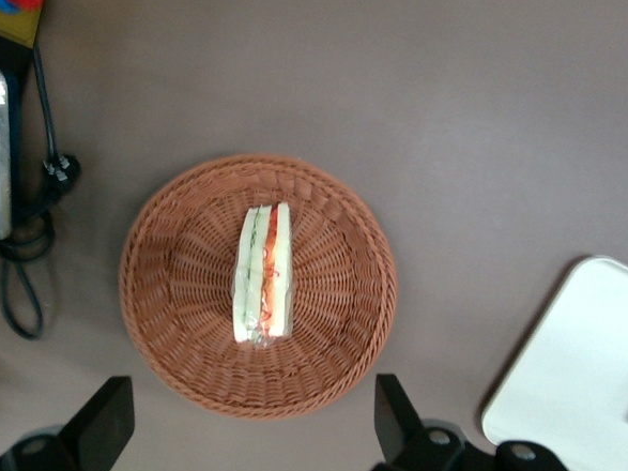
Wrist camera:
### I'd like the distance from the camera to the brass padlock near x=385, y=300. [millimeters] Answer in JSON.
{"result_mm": null}

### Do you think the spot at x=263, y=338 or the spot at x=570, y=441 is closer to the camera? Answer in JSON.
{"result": "spot at x=263, y=338"}

